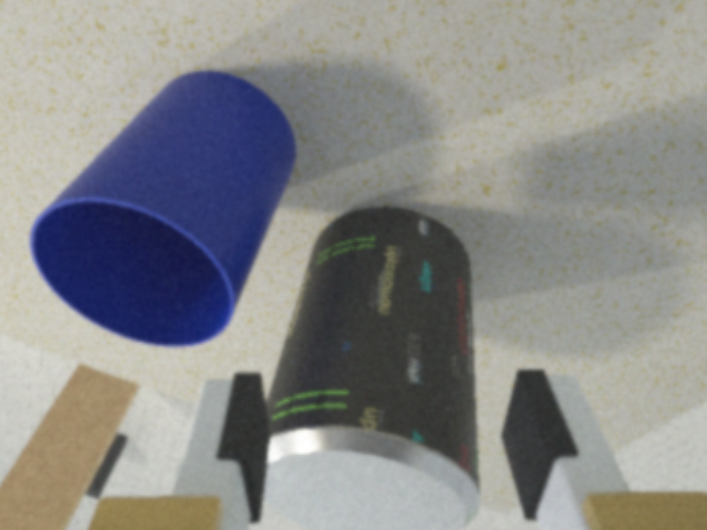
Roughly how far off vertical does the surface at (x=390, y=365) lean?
approx. 0°
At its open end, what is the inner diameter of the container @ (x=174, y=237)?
approx. 2.4 in
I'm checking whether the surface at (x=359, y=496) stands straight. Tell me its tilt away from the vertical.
approx. 90°
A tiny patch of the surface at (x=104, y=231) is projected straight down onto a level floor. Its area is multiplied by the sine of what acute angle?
approx. 0°
